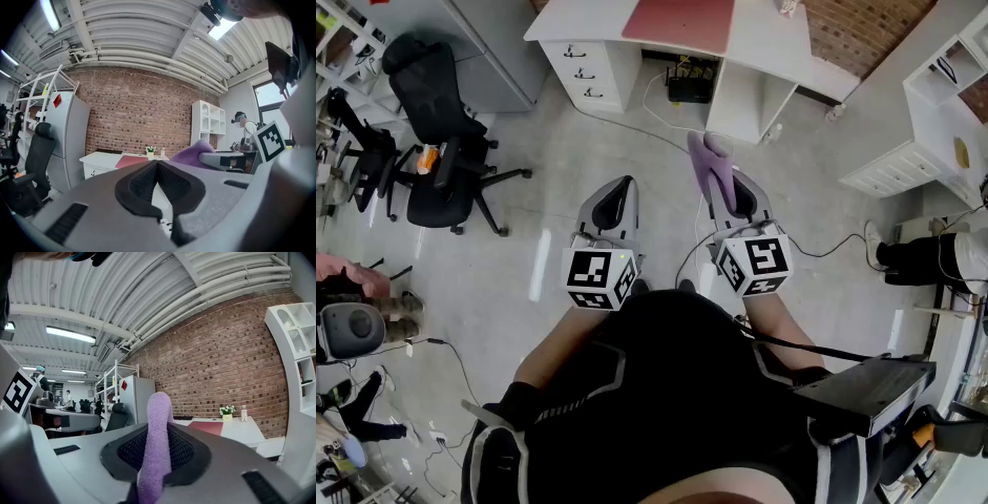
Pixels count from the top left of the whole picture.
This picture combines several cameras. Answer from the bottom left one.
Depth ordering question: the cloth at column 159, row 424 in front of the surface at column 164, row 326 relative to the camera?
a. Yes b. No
a
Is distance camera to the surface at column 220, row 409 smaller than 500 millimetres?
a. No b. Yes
a
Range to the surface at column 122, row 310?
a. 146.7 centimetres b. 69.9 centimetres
a
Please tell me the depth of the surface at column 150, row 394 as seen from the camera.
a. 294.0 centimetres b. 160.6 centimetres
b
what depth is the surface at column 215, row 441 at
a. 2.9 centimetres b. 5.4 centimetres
b
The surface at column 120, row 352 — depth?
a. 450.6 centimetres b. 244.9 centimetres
b
